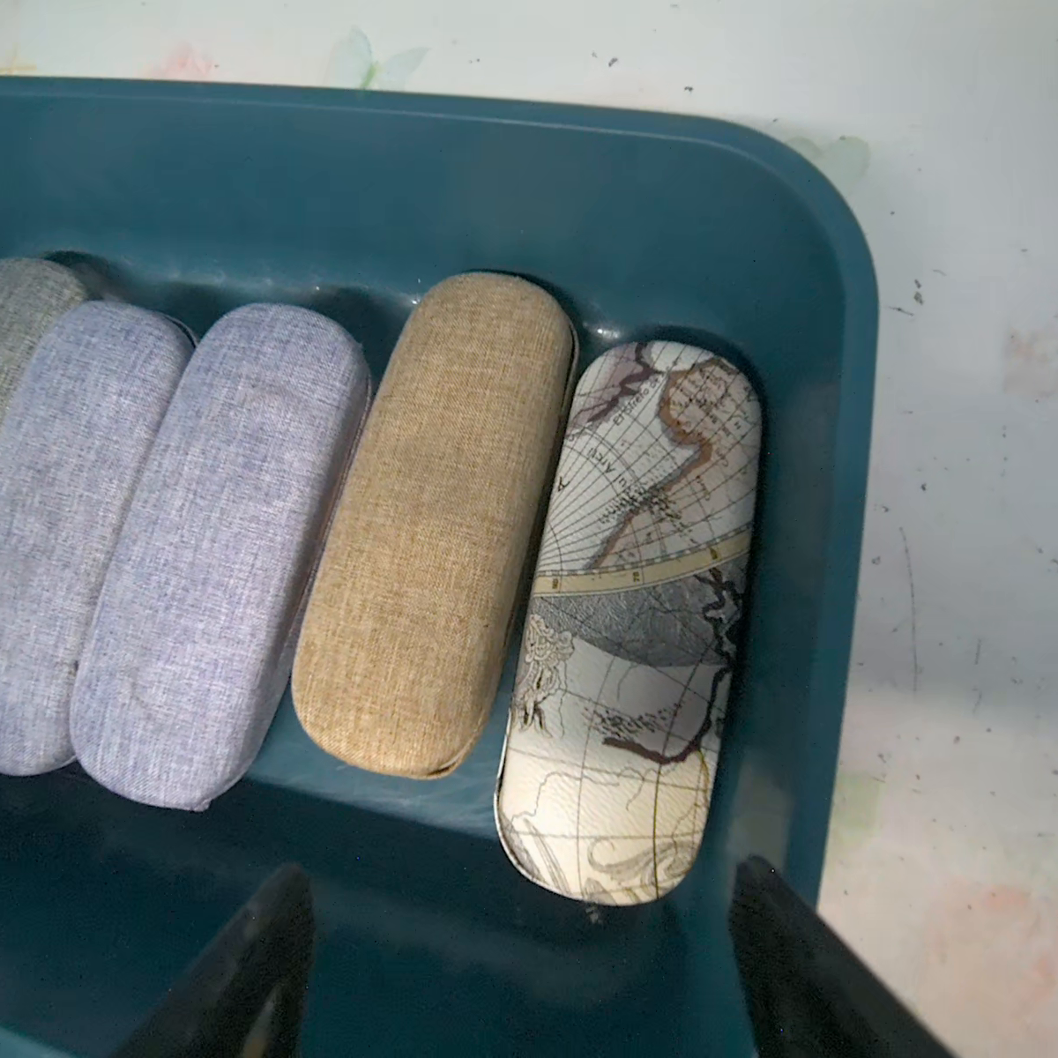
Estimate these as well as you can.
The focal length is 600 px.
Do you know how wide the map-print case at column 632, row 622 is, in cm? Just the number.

6.1

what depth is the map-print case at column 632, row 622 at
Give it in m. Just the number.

0.171

